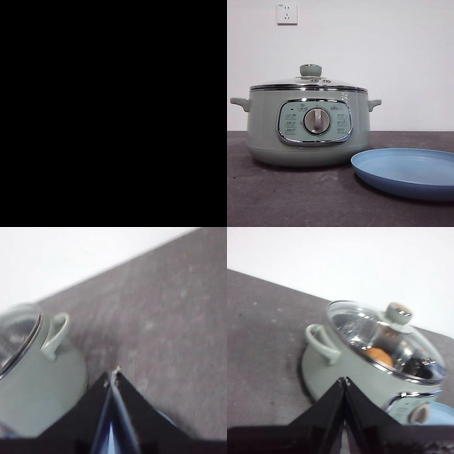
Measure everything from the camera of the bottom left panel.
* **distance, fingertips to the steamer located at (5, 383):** 25 centimeters
